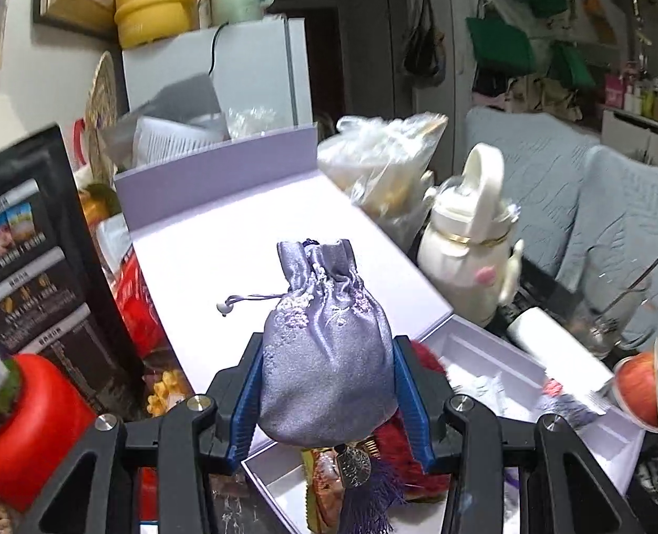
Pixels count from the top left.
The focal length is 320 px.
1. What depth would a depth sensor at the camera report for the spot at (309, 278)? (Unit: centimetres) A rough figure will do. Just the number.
11
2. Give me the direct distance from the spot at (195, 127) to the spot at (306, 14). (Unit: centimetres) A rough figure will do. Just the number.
356
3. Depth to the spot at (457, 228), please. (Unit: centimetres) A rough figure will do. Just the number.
27
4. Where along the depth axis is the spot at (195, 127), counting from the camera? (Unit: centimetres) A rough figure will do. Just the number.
37
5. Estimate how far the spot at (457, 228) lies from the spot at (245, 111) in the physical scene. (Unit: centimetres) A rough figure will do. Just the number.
48
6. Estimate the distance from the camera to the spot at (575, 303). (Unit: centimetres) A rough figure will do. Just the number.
27
